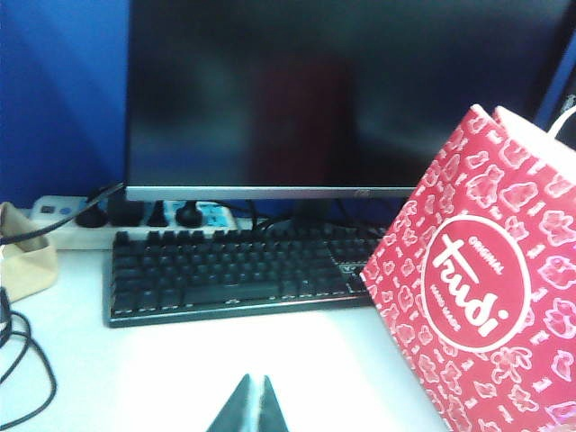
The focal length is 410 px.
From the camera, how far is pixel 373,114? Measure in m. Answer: 0.518 m
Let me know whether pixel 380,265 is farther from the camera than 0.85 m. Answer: no
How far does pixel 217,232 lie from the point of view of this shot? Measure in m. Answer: 0.572 m
